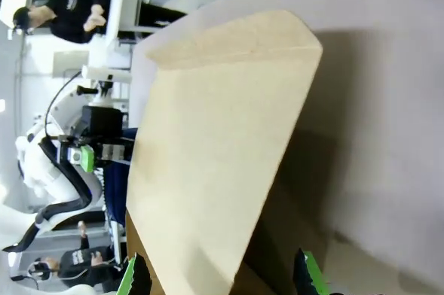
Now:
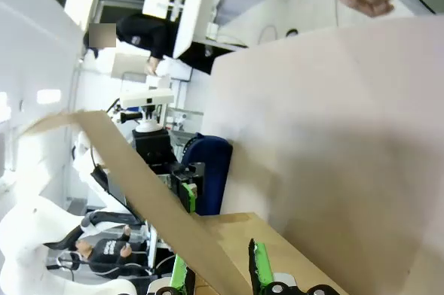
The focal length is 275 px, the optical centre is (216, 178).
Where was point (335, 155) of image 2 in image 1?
hidden
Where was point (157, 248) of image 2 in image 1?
[121, 243]
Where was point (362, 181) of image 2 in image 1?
hidden
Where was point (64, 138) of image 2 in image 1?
[15, 148]
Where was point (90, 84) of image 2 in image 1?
[32, 88]
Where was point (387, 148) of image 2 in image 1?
hidden
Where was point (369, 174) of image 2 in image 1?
hidden
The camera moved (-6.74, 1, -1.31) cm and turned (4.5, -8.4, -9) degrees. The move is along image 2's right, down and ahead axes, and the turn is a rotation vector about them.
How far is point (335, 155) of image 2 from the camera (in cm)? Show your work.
Same point in image 1: hidden, so can't triangulate
Estimated depth: about 27.5 cm
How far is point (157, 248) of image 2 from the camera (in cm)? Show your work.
Same point in image 1: (121, 243)
Lens distortion: too large to triangulate
Estimated depth: about 233.2 cm
